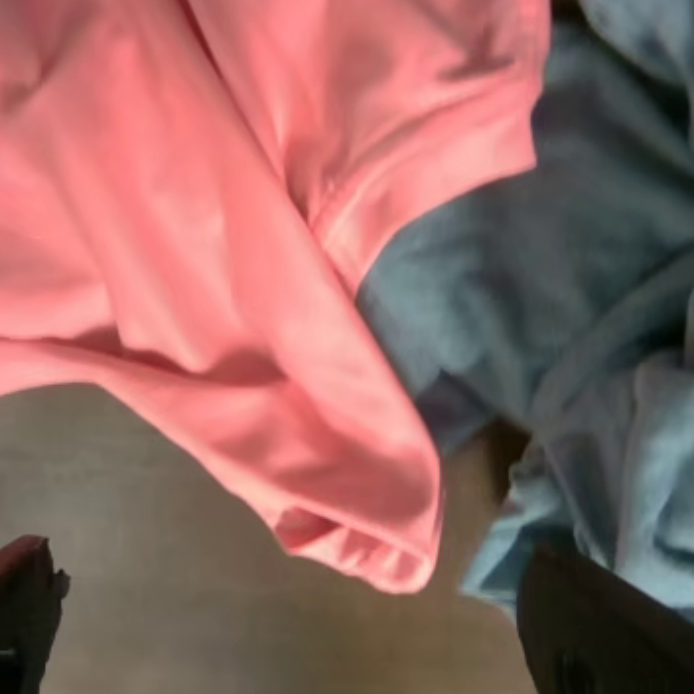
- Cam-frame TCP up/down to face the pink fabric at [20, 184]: up
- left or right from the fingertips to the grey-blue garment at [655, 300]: right
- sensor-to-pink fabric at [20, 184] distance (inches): 9.0
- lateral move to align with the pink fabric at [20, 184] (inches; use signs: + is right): -3.8
